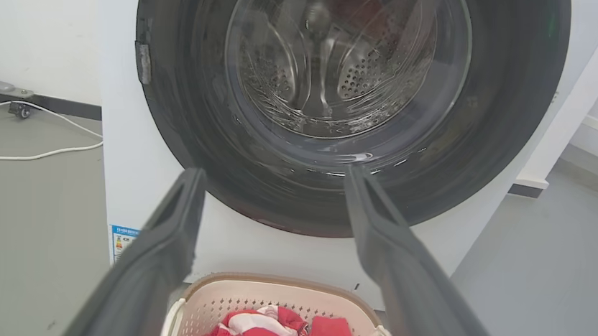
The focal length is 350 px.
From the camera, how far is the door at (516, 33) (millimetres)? ~387 millimetres
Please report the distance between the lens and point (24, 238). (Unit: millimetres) ~694 millimetres
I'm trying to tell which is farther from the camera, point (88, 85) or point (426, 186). point (88, 85)
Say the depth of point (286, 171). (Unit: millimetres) ~502 millimetres
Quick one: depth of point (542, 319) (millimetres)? ~820 millimetres
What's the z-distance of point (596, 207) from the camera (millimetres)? ~1357 millimetres
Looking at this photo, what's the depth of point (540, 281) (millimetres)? ~933 millimetres
